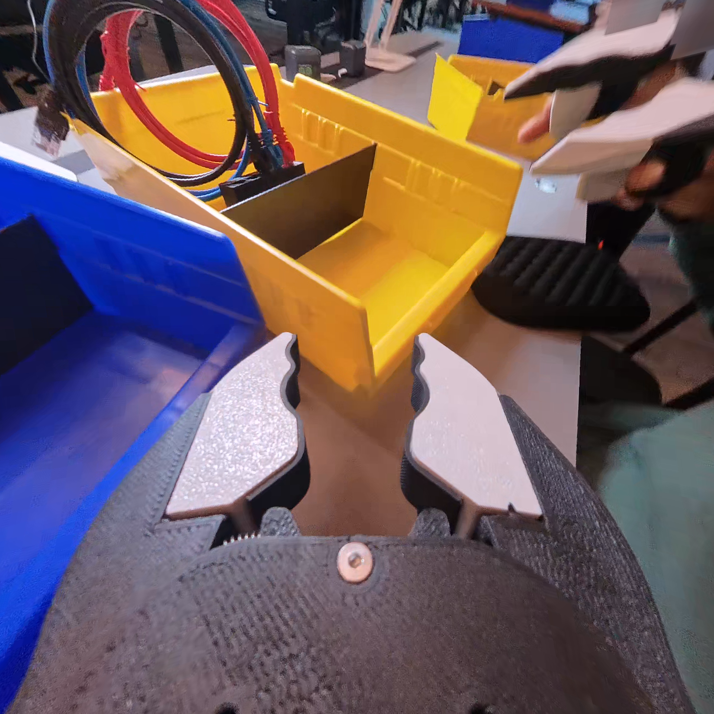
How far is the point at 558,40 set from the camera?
97.8 cm

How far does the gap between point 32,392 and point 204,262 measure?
151 millimetres

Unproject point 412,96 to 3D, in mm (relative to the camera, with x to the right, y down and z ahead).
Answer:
(141, -659, 757)

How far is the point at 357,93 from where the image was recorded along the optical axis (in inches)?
28.45

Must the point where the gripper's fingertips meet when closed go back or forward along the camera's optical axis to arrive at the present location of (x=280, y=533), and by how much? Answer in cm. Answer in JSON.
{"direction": "back", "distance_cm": 8.8}

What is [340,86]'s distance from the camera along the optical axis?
29.12 inches

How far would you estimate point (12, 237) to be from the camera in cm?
17.7

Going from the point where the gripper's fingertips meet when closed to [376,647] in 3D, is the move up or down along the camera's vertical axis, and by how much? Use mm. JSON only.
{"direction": "down", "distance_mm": 49}

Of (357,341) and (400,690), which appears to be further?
(357,341)

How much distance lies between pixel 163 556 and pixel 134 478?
0.021 metres

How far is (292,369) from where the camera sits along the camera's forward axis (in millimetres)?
102

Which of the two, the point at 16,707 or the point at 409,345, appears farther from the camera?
the point at 409,345

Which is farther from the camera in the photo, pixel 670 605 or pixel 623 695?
pixel 670 605

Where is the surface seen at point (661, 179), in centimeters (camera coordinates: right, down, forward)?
(18.7, -10.9, 18.5)

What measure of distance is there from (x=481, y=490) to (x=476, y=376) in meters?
0.043

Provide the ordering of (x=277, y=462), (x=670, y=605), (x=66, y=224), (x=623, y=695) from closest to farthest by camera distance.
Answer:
(x=623, y=695) → (x=277, y=462) → (x=670, y=605) → (x=66, y=224)

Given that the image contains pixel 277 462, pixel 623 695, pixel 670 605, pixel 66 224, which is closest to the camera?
pixel 623 695

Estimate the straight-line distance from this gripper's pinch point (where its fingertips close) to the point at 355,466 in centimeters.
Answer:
9.4

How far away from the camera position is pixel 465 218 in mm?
276

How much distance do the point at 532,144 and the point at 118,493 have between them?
0.723m

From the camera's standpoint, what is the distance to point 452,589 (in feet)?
0.153

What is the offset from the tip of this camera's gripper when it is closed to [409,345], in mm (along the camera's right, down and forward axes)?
(34, 2, 47)

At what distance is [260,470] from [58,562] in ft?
0.341

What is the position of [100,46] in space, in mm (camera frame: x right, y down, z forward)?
(-1236, -1498, 1444)

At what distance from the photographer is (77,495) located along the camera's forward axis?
0.166 metres

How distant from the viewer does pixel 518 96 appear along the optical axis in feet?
0.677

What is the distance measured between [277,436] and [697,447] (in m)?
0.247
